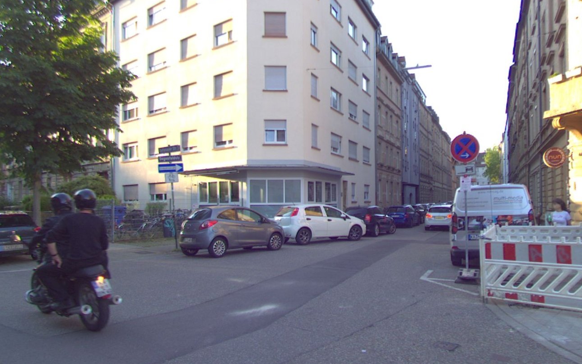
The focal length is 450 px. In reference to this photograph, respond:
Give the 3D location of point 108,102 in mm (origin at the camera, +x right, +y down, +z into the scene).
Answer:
(-6446, -2748, 16636)

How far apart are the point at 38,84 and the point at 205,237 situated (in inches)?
294

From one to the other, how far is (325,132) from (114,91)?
13324mm

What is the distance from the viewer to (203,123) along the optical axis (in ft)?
86.8

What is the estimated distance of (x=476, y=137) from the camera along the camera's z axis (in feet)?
29.3

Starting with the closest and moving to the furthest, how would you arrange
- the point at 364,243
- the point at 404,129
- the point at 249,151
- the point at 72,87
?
the point at 72,87, the point at 364,243, the point at 249,151, the point at 404,129

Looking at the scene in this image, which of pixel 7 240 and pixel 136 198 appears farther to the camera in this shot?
pixel 136 198

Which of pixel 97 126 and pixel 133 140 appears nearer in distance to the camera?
pixel 97 126

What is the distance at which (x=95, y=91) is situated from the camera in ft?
55.0

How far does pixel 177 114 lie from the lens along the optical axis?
28.4 metres

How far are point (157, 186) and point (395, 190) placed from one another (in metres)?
24.7

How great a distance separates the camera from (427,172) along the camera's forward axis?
225ft

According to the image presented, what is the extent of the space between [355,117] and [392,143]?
1183cm

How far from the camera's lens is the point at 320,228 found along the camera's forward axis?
17.0 metres

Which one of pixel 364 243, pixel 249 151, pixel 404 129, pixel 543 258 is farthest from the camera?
pixel 404 129

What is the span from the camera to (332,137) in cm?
2823

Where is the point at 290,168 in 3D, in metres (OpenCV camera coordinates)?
(0.01, -0.64, 22.69)

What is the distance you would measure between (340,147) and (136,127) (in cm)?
1418

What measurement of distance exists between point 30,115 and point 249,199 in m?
10.7

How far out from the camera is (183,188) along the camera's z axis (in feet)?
90.8

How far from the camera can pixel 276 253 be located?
560 inches

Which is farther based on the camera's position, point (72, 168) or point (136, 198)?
point (136, 198)

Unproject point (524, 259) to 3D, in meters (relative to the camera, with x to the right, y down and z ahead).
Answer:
(3.43, 1.10, 6.36)
